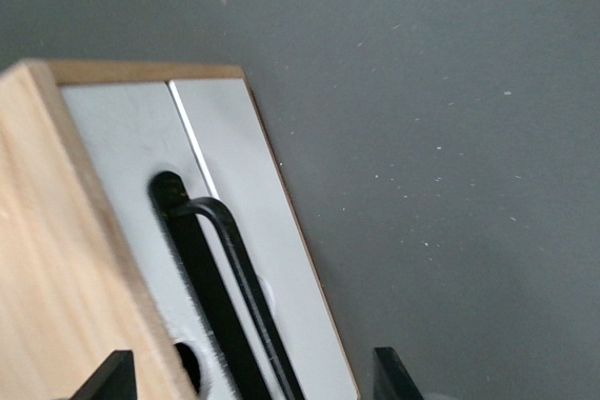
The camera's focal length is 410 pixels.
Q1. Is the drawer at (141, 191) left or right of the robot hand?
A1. Left.

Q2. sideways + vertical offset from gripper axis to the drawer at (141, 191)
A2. Left: 2in and up: 3in.

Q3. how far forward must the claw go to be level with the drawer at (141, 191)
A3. 2in.

